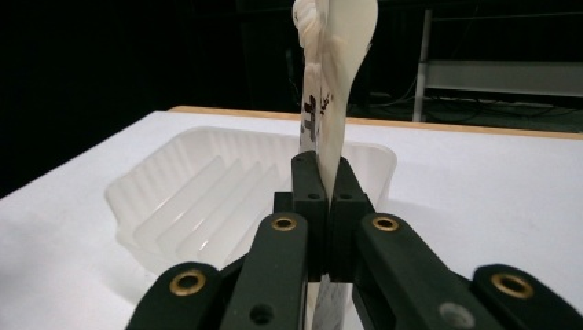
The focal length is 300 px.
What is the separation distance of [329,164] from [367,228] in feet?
0.078

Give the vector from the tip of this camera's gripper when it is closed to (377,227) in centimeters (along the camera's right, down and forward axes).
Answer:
(1.2, 0.8, -4.2)

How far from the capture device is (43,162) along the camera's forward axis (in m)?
0.997

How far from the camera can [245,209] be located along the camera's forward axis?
272 millimetres

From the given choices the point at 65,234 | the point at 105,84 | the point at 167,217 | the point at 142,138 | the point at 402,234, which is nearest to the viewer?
the point at 402,234

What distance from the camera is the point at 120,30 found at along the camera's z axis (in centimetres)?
115.3

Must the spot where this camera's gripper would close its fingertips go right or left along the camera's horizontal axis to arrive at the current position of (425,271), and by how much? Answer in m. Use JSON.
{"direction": "right", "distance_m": 0.016}

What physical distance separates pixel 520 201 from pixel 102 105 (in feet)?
4.293

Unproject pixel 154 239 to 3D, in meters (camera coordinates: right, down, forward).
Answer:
(-0.113, 0.063, 0.248)

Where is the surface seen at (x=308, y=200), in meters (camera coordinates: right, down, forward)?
(0.005, 0.009, 0.080)

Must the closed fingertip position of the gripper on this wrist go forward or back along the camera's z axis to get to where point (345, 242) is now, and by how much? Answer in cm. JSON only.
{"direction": "back", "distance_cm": 3.2}

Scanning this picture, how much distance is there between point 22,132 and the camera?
93.7 cm

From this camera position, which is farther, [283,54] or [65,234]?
[283,54]

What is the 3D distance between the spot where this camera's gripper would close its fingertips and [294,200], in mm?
33

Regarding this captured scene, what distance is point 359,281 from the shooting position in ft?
0.252

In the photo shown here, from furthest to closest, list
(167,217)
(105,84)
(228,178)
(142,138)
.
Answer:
(105,84), (142,138), (228,178), (167,217)

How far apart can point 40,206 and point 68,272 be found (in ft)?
0.566

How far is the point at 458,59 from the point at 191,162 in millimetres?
1597

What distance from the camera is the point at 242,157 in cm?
32.5

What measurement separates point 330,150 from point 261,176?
8.74 inches

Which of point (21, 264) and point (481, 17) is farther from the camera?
point (481, 17)

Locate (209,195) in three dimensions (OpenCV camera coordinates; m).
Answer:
(-0.078, 0.030, 0.286)

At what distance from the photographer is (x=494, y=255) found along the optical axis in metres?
0.253

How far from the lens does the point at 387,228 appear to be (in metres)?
0.070

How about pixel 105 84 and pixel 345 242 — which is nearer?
pixel 345 242

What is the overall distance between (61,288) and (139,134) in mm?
342

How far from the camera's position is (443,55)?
153.6cm
